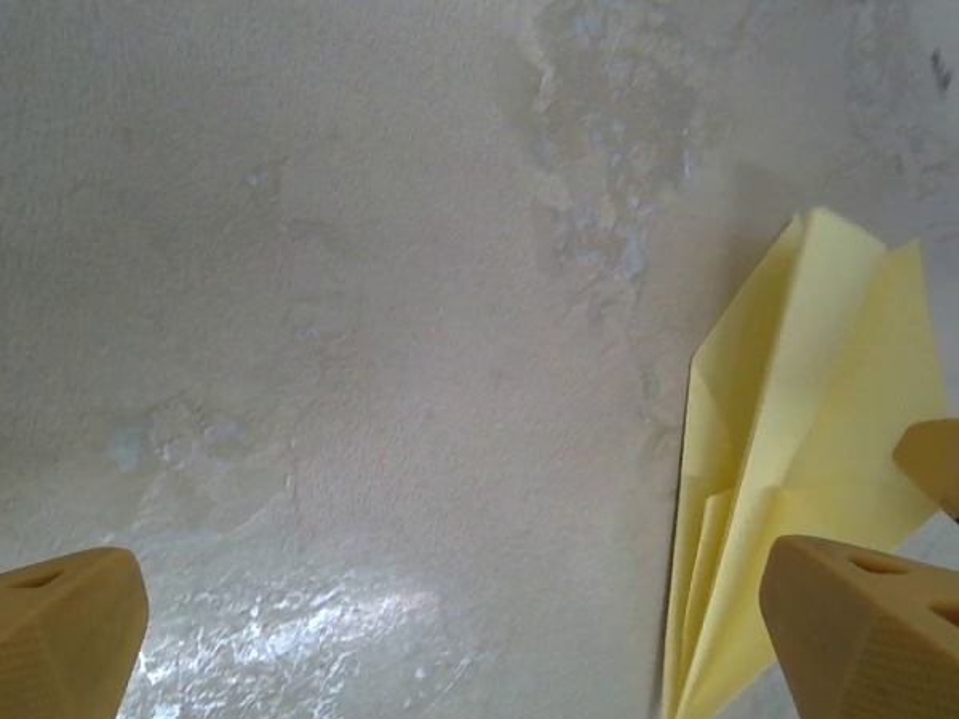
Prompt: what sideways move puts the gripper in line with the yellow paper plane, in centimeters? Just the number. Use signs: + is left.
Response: -14.1

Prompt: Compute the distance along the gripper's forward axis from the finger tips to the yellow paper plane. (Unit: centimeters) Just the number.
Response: 13.9

